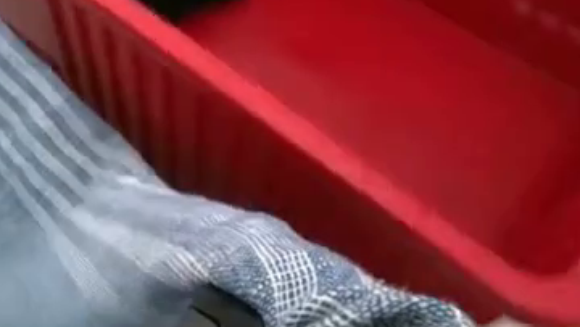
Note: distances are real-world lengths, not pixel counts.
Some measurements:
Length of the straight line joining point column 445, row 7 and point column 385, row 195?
0.451 m
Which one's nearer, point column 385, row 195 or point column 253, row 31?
point column 385, row 195
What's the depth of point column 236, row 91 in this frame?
0.293 m
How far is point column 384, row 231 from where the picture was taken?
0.288 m
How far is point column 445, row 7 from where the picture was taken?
0.652 m
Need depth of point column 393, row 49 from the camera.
0.624 m
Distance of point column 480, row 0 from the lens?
0.625 m
